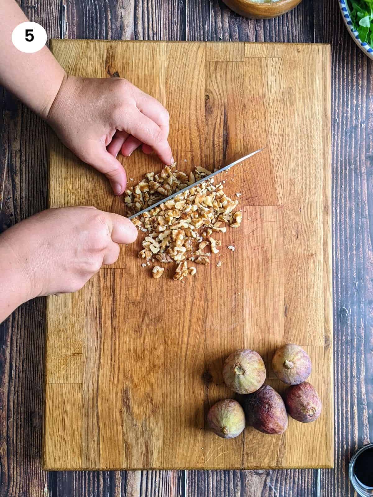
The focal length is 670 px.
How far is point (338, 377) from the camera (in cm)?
82.7
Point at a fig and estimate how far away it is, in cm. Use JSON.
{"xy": [265, 411], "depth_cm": 73.1}
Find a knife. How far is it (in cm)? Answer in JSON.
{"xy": [194, 184], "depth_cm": 77.2}
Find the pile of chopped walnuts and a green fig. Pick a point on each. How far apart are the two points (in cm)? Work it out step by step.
Pile of chopped walnuts: at (180, 218), depth: about 78.2 cm
Green fig: at (244, 371), depth: about 72.8 cm
Gap across the image: about 18.3 cm
Depth gap = 78.2 - 72.8 = 5.4 cm
Distance = sqrt(gap across the image^2 + depth gap^2) = sqrt(18.3^2 + 5.4^2) = 19.1 cm
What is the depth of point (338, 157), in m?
0.83
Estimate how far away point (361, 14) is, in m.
0.79
